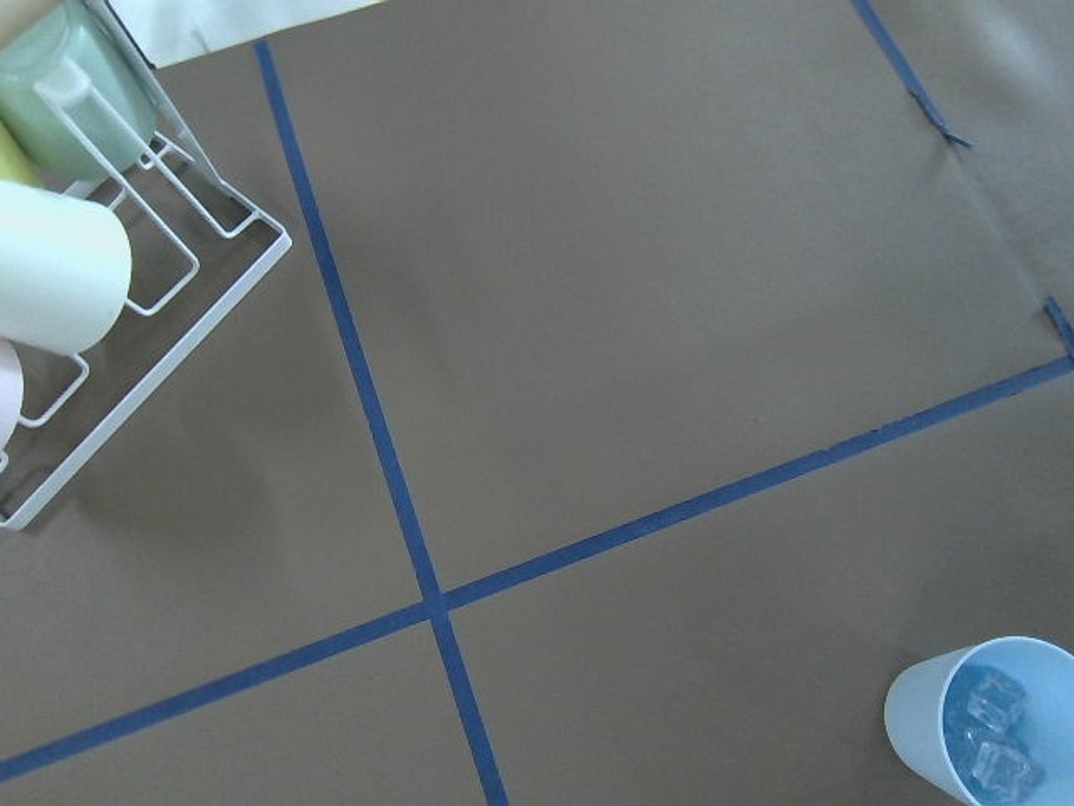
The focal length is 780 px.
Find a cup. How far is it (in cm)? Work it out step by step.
Position in the image: (64, 247)
Edges: (65, 197), (65, 353)
Size in pixels = 353 - 197 = 156 px
True size ≈ 7.3 cm
Distance = focal length × true size / size in pixels = 780 × 7.3 / 156 = 36.5 cm
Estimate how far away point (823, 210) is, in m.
0.489
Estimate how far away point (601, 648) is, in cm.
41.1
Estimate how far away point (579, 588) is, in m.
0.421
